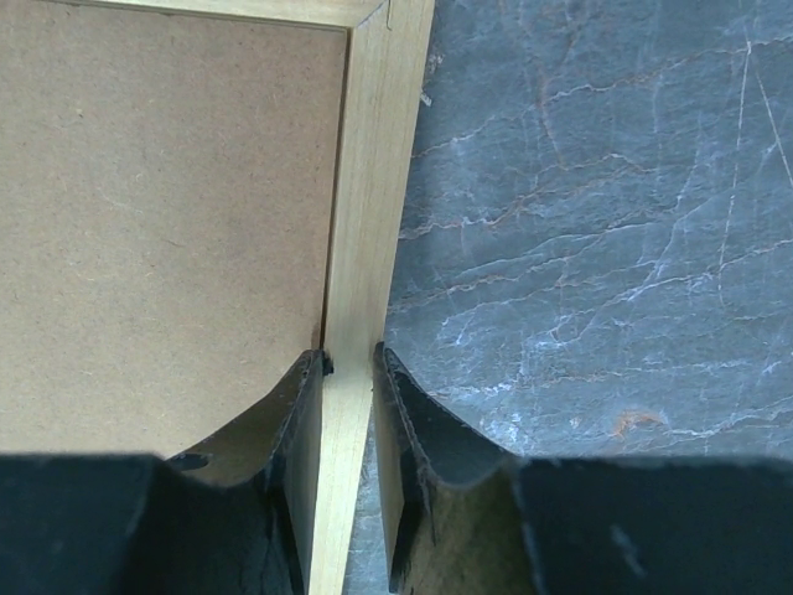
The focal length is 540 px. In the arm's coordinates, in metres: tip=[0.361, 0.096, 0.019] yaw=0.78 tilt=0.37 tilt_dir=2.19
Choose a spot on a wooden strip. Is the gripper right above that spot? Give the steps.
Wooden strip: pixel (389, 37)
Where the gripper would land: (346, 345)
Error right in the image ≈ 0.010 m
Error up in the image ≈ 0.080 m
Image right, in the arm's axes = (cos(yaw), sin(yaw)) = (cos(0.78), sin(0.78)) = (0.711, 0.703)
Image up, in the arm's axes = (-sin(yaw), cos(yaw)) = (-0.703, 0.711)
Move = error right × image right + error up × image up = 0.010 × (0.711, 0.703) + 0.080 × (-0.703, 0.711) = (-0.049, 0.064) m
Target = tip + move = (0.361, 0.096) + (-0.049, 0.064) = (0.312, 0.160) m
Length of the move = √((-0.049)² + 0.064²) = 0.081 m
Lined up (within 0.02 m)? 0.081 ≥ 0.02, so no
